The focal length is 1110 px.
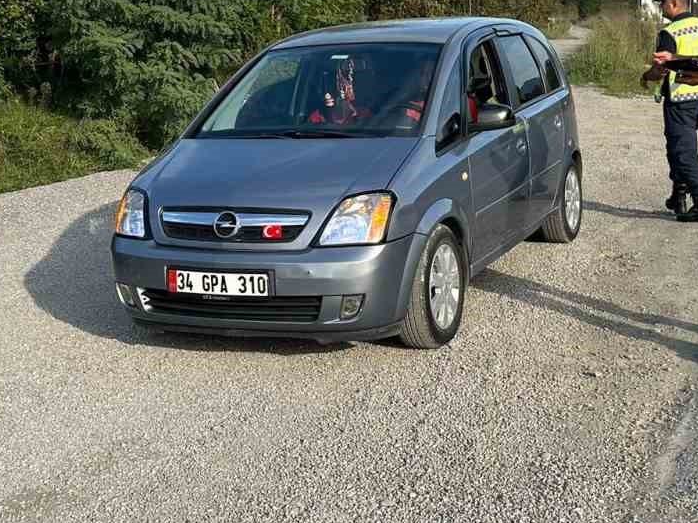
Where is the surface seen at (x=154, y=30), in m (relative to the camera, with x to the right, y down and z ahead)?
(-2.33, -2.78, 13.35)

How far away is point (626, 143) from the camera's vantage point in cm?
1343

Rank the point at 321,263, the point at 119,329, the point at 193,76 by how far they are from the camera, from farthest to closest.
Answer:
the point at 193,76, the point at 119,329, the point at 321,263

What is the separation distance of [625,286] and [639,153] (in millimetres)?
6159

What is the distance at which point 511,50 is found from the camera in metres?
7.40

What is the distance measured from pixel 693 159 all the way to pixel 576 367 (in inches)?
151

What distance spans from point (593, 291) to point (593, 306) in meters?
0.34

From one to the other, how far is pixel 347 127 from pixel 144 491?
2548mm

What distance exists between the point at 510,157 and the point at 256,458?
290 centimetres

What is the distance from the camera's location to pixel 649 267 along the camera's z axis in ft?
23.8

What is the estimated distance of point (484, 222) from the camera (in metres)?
6.27

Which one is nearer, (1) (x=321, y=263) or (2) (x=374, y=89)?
(1) (x=321, y=263)

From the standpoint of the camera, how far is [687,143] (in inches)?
336

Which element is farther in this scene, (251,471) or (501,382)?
(501,382)

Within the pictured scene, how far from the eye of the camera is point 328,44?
6.82 metres

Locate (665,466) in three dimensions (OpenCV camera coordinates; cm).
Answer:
(120, 77, 421)

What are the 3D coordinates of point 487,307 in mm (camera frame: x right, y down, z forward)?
(806, 263, 6448)

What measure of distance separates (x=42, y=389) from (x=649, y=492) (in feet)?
9.51

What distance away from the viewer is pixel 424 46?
21.4ft

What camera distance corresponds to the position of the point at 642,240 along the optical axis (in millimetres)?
8082

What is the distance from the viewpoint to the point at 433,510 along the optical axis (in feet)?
13.0

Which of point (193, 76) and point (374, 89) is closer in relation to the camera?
point (374, 89)

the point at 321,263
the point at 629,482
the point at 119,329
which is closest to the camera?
the point at 629,482
